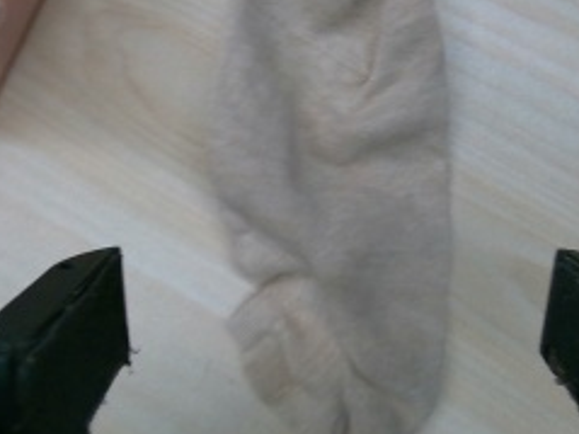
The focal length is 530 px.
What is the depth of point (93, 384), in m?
0.081
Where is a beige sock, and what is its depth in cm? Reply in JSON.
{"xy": [328, 156], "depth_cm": 17.8}
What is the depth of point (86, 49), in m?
0.182
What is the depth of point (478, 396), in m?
0.178
